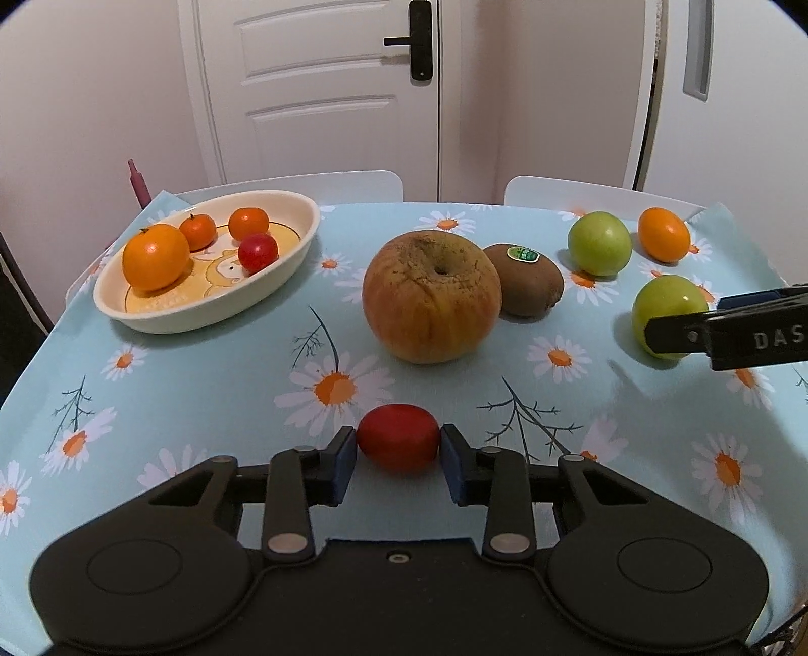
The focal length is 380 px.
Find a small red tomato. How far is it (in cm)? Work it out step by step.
Position in the image: (399, 444)
Edge pixels: (397, 403), (397, 474)
Size in the image = 474 - 403 = 71 px
Real size ≈ 2.9 cm
Depth = focal length · real size / size in the image = 380 · 2.9 / 71 = 15.5 cm
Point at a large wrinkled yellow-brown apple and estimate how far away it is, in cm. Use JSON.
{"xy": [432, 295], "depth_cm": 16.6}
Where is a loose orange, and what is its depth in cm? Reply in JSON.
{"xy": [663, 235], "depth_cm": 27.6}
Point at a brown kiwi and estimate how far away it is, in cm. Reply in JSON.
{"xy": [528, 280], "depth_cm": 21.4}
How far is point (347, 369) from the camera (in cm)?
20.8
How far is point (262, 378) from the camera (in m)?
0.204
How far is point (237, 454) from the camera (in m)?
0.168
